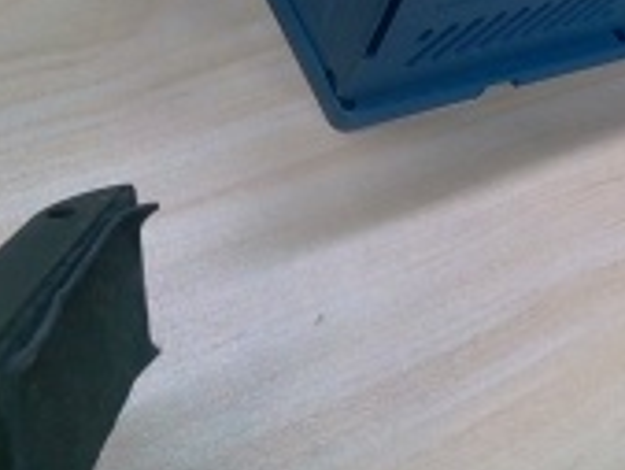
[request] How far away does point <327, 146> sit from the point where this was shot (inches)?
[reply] About 6.8 inches
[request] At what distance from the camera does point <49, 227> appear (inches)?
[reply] About 3.5 inches
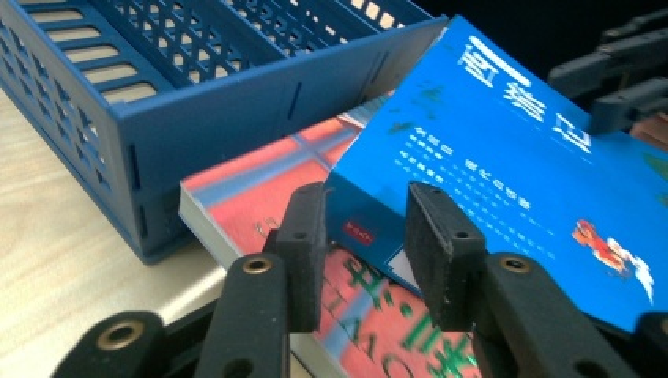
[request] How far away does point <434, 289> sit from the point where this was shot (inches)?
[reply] About 3.1 inches
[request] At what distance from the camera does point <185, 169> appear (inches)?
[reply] About 5.9 inches
